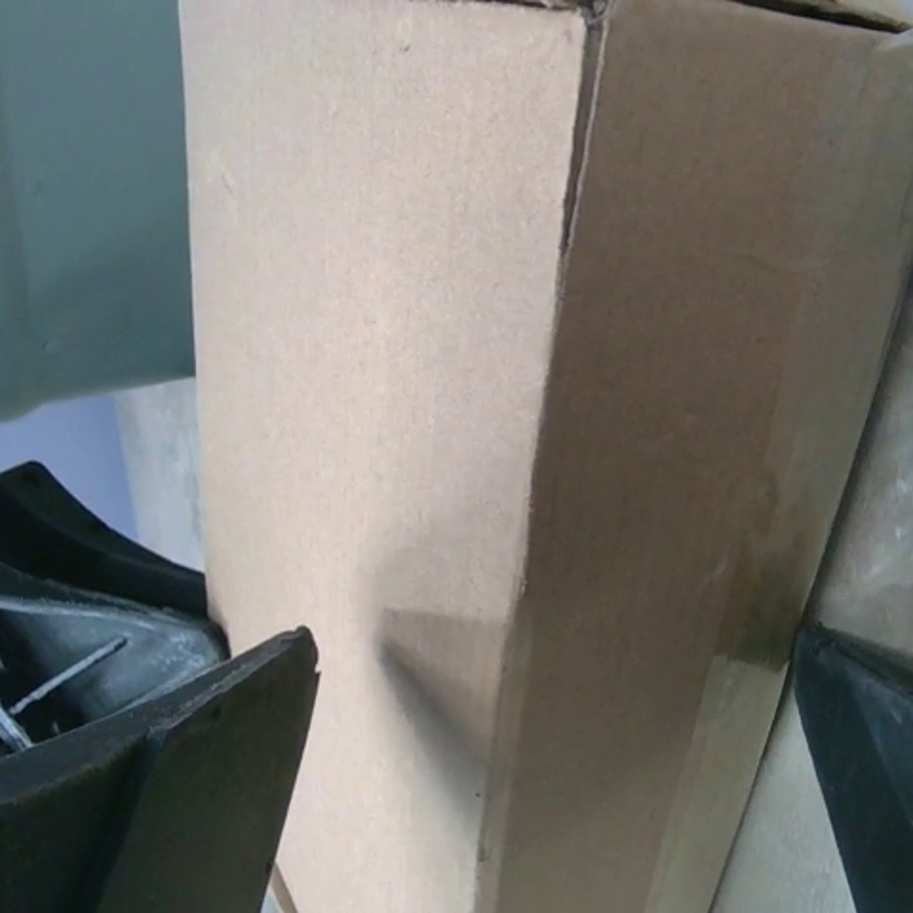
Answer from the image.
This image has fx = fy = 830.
the box seen at (560, 210) less than 4.5 cm from the end effector fingertips
Yes or no?

no

